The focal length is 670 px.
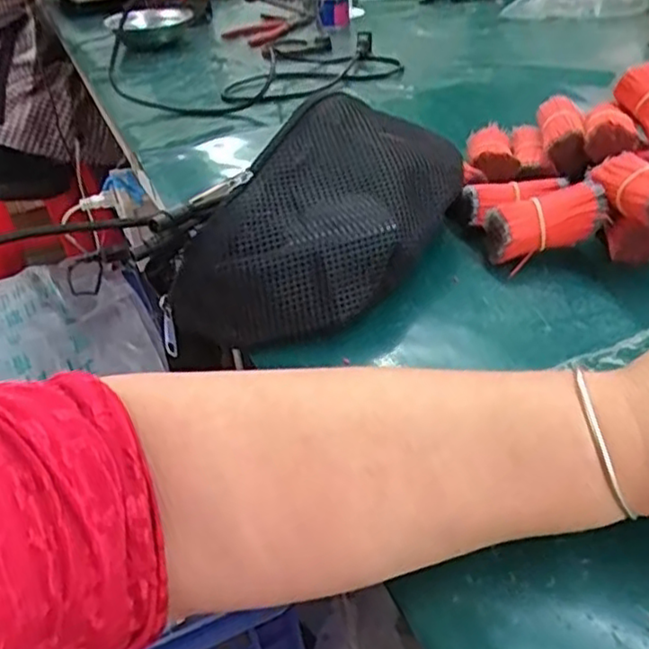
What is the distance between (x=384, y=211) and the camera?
0.417m

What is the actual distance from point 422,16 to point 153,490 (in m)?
0.982

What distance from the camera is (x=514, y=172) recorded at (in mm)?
502

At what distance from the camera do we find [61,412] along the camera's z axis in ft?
0.763

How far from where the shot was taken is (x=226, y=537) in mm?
239

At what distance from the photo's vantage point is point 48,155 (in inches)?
42.89

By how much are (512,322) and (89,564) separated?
0.285 m

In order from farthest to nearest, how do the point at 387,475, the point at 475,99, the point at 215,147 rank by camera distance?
the point at 475,99 > the point at 215,147 > the point at 387,475

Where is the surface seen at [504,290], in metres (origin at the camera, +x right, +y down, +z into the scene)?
(0.118, -0.022, 0.437)

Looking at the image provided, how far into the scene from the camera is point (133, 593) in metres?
0.242

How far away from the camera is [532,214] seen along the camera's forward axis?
17.34 inches

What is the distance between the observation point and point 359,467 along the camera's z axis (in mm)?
249

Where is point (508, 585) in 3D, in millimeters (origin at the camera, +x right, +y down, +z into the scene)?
(76, 108, 275)

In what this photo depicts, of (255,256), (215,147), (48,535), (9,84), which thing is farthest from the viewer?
(9,84)

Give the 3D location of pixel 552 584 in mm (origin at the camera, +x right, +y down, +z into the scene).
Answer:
(94, 107, 274)

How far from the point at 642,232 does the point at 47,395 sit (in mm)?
367

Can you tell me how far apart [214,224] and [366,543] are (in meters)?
0.210

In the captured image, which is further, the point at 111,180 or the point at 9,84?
the point at 9,84

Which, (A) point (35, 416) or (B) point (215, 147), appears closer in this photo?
(A) point (35, 416)

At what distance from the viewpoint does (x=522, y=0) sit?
924mm

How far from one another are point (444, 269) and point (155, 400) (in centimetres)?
26.0

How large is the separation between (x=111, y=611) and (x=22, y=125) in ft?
3.132
